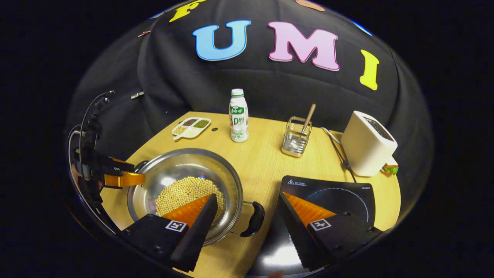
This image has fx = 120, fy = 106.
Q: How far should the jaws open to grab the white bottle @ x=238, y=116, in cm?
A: 6.2 cm
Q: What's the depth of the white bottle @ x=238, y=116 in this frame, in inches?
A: 15.4 in
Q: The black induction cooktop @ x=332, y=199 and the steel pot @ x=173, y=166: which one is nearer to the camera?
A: The black induction cooktop
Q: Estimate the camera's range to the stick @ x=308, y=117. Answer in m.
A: 0.388 m
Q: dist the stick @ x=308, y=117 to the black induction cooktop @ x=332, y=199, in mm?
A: 305 mm
